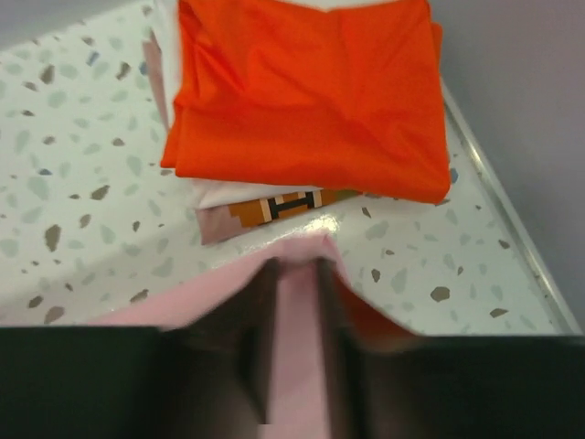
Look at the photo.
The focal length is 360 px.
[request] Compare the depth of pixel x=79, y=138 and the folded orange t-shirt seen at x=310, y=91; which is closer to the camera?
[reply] The folded orange t-shirt seen at x=310, y=91.
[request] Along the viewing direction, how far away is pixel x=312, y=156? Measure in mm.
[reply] 270 millimeters.
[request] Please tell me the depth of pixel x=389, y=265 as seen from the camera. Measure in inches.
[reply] 13.6 inches.
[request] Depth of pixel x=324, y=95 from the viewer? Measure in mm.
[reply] 297 millimeters.
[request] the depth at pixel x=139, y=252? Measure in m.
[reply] 0.332 meters.
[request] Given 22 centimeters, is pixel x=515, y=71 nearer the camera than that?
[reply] Nope.
